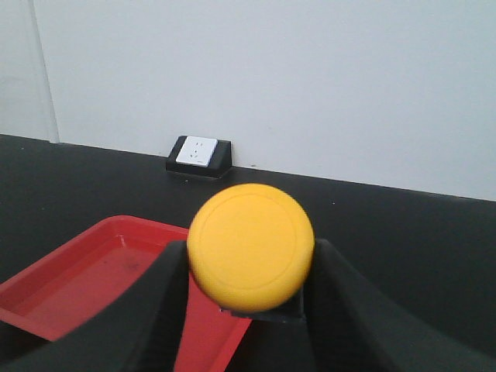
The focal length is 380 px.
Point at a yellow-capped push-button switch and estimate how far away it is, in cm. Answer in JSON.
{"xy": [250, 238], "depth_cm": 11.1}
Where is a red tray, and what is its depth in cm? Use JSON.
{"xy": [67, 286], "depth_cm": 55.4}
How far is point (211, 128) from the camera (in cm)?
98.1
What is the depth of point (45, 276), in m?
0.555
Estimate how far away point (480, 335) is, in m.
0.474
